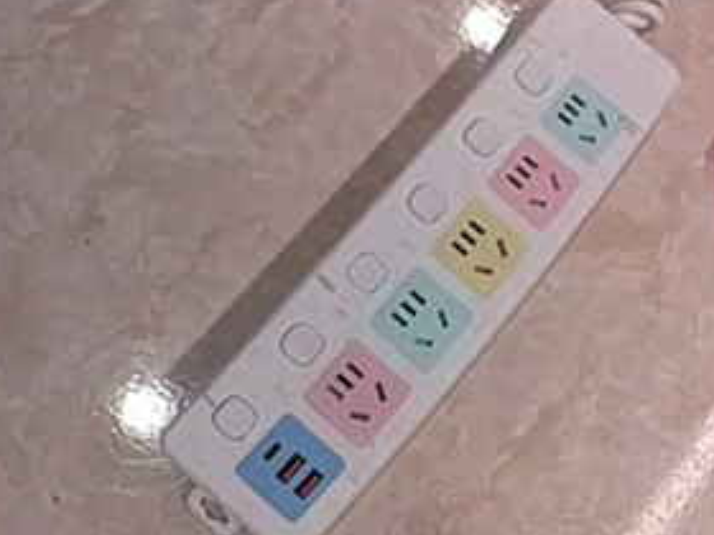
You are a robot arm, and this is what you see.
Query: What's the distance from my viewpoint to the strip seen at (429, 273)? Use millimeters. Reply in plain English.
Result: The camera sees the strip seen at (429, 273) at a depth of 392 millimeters.
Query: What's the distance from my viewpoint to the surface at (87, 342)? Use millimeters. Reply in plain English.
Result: The camera sees the surface at (87, 342) at a depth of 400 millimeters.
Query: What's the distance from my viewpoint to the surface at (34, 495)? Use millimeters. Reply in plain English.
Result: The camera sees the surface at (34, 495) at a depth of 381 millimeters.
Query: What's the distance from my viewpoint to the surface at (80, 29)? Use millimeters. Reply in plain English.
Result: The camera sees the surface at (80, 29) at a depth of 435 millimeters.
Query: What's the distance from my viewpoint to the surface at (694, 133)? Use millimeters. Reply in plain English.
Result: The camera sees the surface at (694, 133) at a depth of 458 millimeters.
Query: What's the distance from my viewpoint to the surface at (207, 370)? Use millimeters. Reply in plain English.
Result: The camera sees the surface at (207, 370) at a depth of 403 millimeters.
